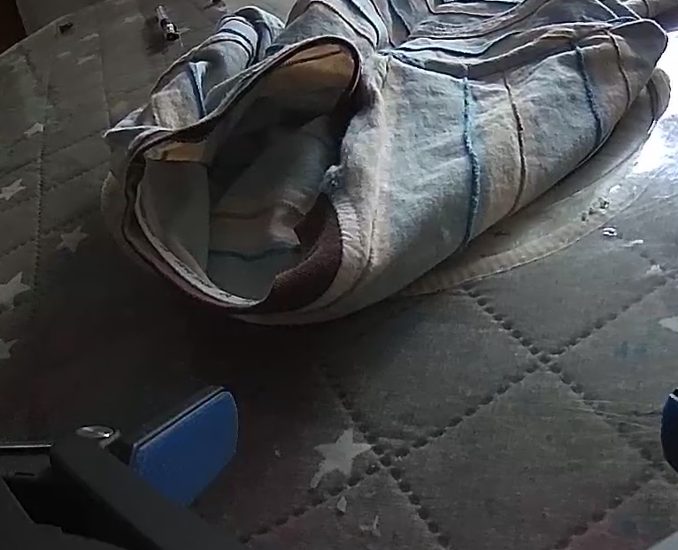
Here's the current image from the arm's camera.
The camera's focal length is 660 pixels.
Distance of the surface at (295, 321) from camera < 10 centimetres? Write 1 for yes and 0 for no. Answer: 0
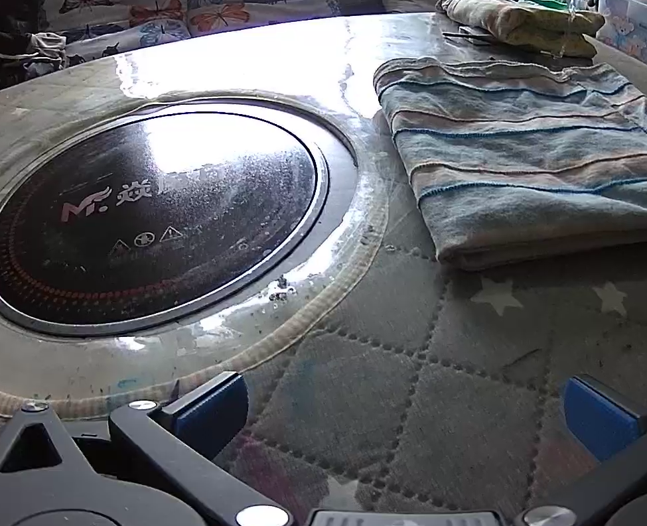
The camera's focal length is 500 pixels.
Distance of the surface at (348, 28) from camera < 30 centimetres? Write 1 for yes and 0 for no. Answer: 0
